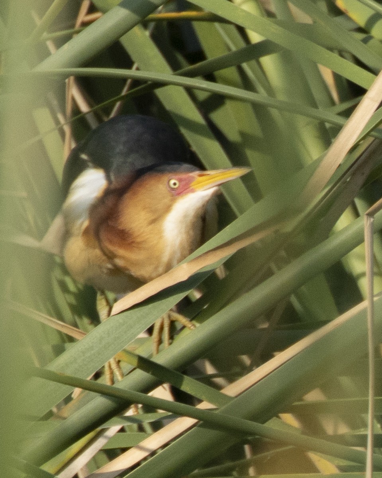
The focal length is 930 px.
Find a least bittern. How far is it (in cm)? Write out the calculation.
Position in the image: (134, 203)
Opposite edges: (91, 284), (173, 130)
Apparent size = sqrt((173 - 91)**2 + (284 - 130)**2) = 174 px
Real size ~ 14.0 cm
Distance from the camera = focal length * real size / apparent size = 930 * 14.0 / 174 = 74.8 cm
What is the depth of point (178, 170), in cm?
70.2
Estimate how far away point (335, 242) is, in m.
0.510
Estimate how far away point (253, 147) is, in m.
0.671
